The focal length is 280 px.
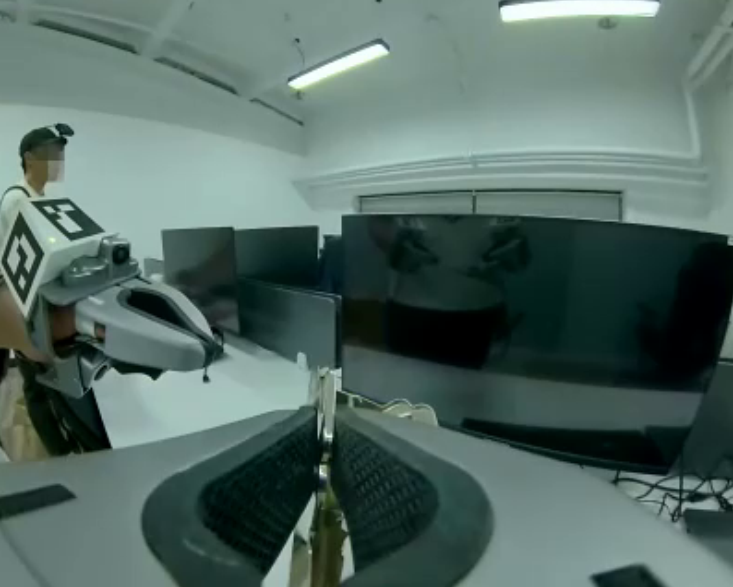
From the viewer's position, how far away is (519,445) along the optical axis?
416mm

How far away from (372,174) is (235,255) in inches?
125.04

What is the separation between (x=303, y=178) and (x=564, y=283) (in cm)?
432.1

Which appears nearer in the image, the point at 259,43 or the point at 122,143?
the point at 122,143

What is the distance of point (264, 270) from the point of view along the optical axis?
1153mm

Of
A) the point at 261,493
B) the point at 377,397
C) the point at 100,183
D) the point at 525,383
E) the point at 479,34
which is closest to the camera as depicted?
the point at 261,493

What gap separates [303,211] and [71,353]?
457.9 cm

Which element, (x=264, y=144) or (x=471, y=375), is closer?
(x=471, y=375)

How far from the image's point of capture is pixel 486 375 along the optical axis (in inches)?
16.86

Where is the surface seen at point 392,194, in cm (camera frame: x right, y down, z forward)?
(40.7, -145.9, 400.6)

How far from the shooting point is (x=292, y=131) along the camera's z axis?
4.080 m

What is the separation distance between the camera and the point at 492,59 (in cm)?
248.7

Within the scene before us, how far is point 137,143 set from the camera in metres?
2.156

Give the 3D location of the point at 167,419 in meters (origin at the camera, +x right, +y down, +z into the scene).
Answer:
(-0.465, 0.317, 0.539)

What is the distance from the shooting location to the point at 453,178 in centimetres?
312.6

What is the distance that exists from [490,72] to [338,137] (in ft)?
7.431

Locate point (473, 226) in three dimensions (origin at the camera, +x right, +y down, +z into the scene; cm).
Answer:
(15.8, -9.6, 39.4)

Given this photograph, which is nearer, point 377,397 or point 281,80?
point 377,397

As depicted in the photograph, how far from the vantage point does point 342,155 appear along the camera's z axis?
387.2 centimetres

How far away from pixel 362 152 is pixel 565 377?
394.9 cm

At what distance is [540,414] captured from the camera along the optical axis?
397 mm

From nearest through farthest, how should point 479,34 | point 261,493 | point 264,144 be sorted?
point 261,493 → point 479,34 → point 264,144

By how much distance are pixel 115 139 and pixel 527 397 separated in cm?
369.3
